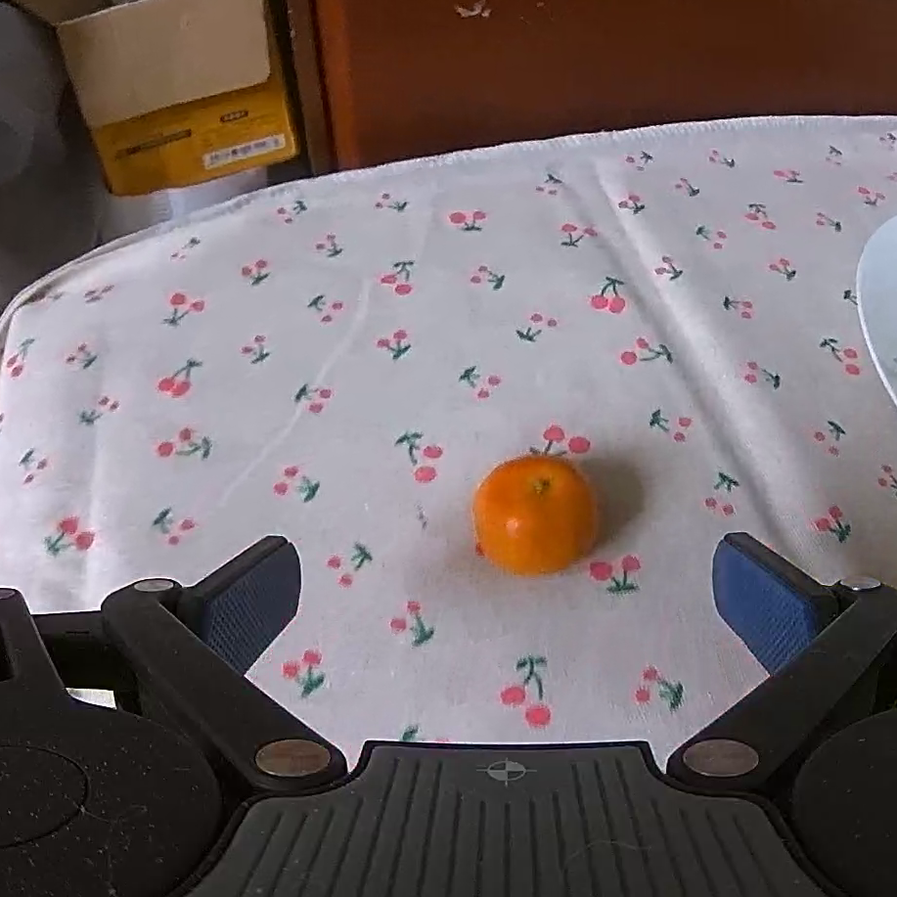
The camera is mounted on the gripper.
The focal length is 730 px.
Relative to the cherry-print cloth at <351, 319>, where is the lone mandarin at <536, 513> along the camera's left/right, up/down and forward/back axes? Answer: Right: 0.062 m; down: 0.053 m; back: 0.073 m
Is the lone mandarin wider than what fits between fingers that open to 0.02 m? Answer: Yes
